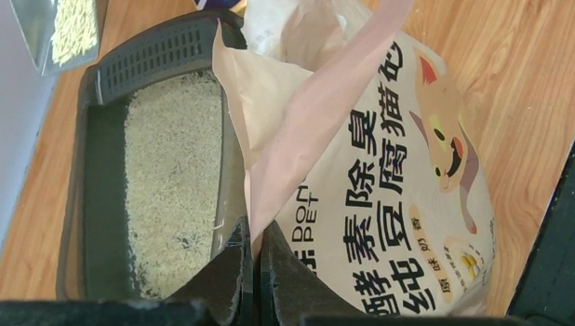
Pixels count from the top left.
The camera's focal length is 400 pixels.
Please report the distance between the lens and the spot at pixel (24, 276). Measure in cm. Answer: approx. 62.1 cm
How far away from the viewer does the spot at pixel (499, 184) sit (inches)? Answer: approx. 14.1 in
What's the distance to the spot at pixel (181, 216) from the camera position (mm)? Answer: approx. 491 mm
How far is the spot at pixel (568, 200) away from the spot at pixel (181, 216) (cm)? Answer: approx. 39.1 cm
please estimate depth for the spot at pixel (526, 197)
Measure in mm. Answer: approx. 349 mm
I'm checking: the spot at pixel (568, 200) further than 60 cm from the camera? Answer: no
